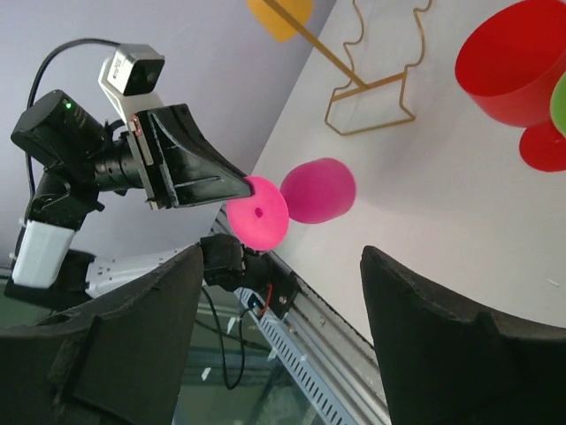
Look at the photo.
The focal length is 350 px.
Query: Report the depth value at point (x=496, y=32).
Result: Roughly 0.296 m from the viewpoint.
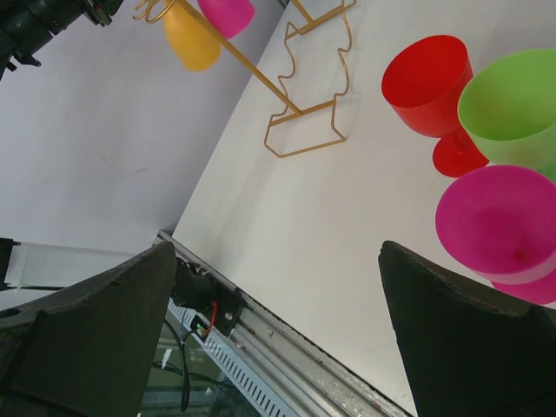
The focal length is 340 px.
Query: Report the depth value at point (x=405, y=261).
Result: Roughly 0.120 m from the viewpoint.
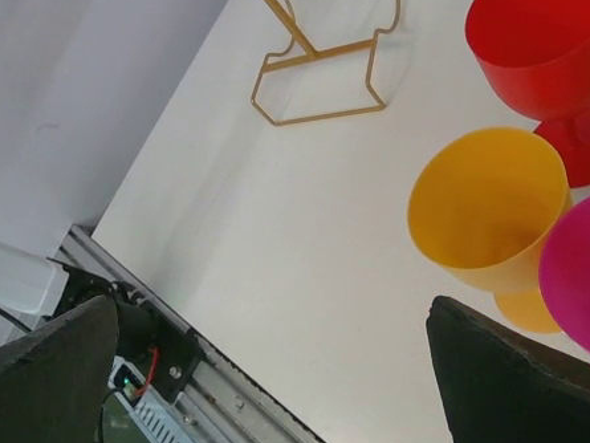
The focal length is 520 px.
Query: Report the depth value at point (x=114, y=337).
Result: Roughly 0.143 m from the viewpoint.
